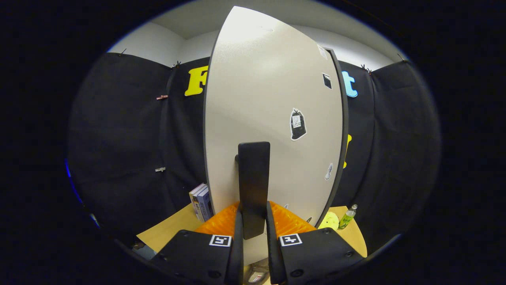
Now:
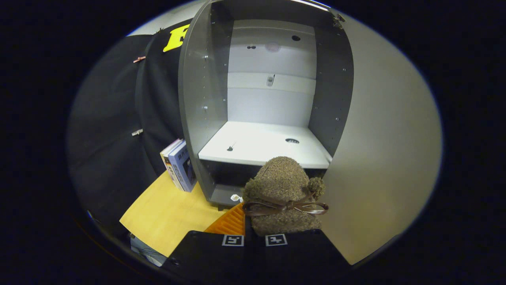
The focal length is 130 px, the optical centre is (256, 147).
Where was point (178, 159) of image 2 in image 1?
[205, 199]
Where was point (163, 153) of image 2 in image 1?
[191, 193]
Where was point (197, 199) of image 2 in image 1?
hidden
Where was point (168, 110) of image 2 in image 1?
[191, 154]
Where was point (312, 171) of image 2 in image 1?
hidden
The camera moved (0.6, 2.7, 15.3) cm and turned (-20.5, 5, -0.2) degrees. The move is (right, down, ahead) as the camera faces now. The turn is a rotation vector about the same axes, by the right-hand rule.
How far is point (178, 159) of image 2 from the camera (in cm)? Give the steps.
In image 1: (205, 199)
Lens distortion: too large to triangulate
Depth ≈ 44.6 cm
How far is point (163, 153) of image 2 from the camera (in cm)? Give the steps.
In image 1: (191, 193)
Lens distortion: too large to triangulate
Depth ≈ 42.9 cm
